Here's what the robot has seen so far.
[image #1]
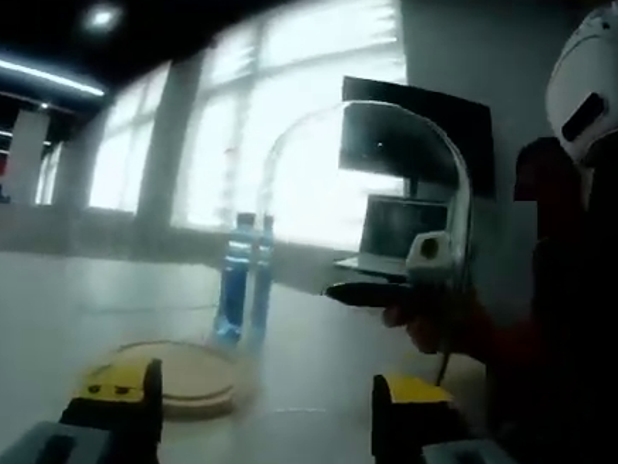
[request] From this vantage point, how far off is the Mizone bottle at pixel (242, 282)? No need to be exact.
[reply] About 48 cm
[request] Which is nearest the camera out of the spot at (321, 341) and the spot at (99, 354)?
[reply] The spot at (99, 354)
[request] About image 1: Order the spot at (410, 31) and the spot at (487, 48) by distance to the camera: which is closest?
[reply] The spot at (487, 48)
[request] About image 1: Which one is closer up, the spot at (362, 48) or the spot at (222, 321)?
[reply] The spot at (222, 321)
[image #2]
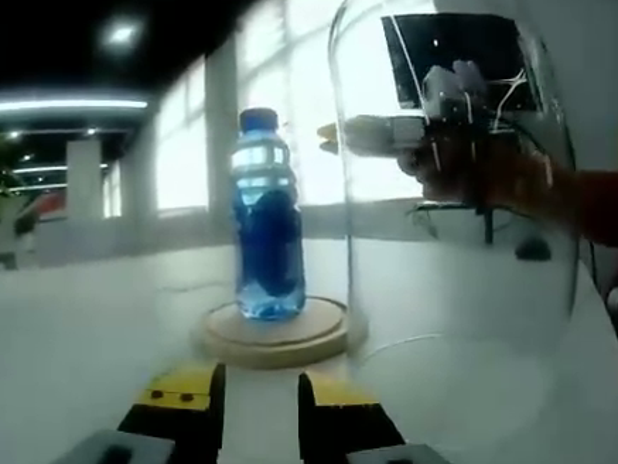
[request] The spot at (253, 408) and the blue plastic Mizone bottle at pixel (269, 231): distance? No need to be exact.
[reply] About 15 cm
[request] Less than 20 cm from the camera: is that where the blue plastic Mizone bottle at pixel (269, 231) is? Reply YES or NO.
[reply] NO
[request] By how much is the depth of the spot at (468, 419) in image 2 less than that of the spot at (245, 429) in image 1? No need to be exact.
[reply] 10 cm
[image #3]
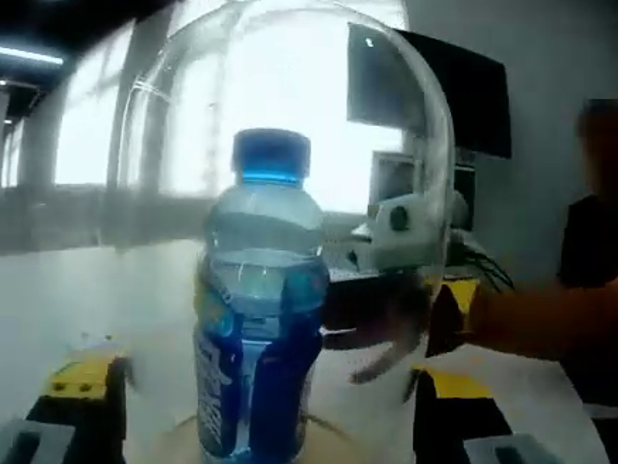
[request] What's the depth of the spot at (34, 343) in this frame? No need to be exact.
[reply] About 23 cm
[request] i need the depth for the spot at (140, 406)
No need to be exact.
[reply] About 20 cm
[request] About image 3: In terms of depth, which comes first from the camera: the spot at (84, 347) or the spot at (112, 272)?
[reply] The spot at (84, 347)
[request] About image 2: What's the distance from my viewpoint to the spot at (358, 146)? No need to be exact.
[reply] About 27 cm
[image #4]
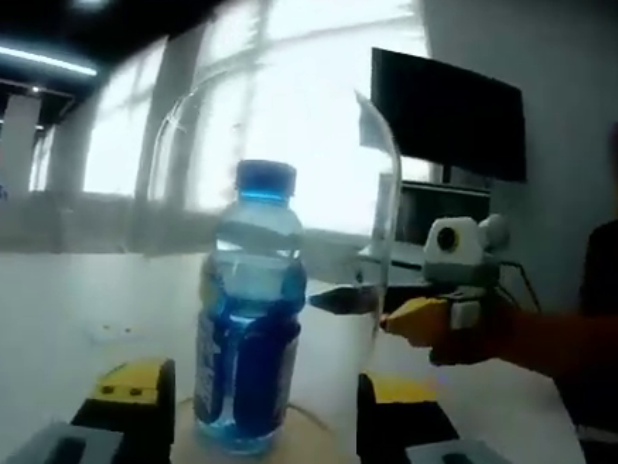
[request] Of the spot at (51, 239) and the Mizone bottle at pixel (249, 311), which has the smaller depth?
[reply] The Mizone bottle at pixel (249, 311)
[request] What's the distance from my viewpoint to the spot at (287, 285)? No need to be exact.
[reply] About 17 cm
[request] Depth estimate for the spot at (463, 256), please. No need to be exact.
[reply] About 26 cm
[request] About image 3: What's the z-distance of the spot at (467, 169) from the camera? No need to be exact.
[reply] About 92 cm
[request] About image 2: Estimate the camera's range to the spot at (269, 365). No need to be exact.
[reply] About 21 cm
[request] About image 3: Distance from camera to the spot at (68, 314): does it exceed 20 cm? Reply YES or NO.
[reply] YES
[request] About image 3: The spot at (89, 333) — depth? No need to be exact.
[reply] About 30 cm
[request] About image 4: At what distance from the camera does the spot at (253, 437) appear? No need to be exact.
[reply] About 17 cm
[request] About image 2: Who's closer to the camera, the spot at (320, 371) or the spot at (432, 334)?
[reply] The spot at (320, 371)
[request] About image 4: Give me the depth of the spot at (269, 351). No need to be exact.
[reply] About 16 cm
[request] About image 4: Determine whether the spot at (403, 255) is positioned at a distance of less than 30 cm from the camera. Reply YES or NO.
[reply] NO
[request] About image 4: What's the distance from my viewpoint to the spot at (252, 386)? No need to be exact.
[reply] About 16 cm
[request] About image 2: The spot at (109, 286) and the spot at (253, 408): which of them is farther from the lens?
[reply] The spot at (109, 286)
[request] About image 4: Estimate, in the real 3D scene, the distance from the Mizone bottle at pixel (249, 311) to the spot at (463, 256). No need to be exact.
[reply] About 21 cm
